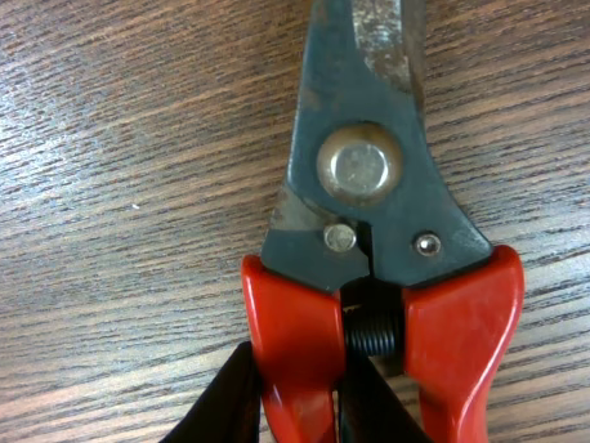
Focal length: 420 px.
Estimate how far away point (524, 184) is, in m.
0.081
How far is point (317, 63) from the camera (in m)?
0.068
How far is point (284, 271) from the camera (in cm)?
8.0
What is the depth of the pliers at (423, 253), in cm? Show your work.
True size: about 4.8 cm
Opposite edges: (277, 205), (522, 287)
Apparent size = sqrt((522 - 277)^2 + (287 - 205)^2) = 258 px
Depth = focal length * true size / apparent size = 420 * 4.8 / 258 = 7.8 cm
